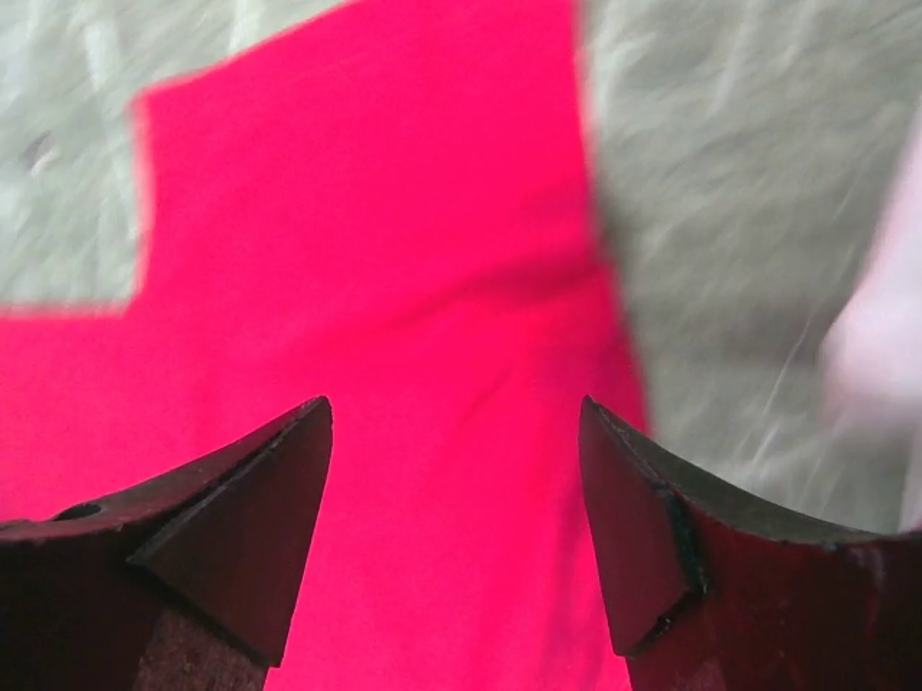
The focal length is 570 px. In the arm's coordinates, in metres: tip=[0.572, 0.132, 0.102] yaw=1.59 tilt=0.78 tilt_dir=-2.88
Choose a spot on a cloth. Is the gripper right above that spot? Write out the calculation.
Cloth: pixel (369, 236)
Where the gripper would land: (506, 365)
Gap right in the picture ~ -0.056 m
Gap up in the picture ~ 0.051 m
Picture right, in the arm's axes = (cos(yaw), sin(yaw)) = (cos(1.59), sin(1.59)) = (-0.019, 1.000)
Picture up, in the arm's axes = (-sin(yaw), cos(yaw)) = (-1.000, -0.019)
Move = gap right * picture right + gap up * picture up = -0.056 * (-0.019, 1.000) + 0.051 * (-1.000, -0.019) = (-0.050, -0.057) m
Target = tip + move = (0.572, 0.132) + (-0.050, -0.057) = (0.522, 0.075) m
Distance to move = sqrt((-0.050)**2 + (-0.057)**2) = 0.076 m
Lined up (within 0.02 m)? 0.076 >= 0.02, so no
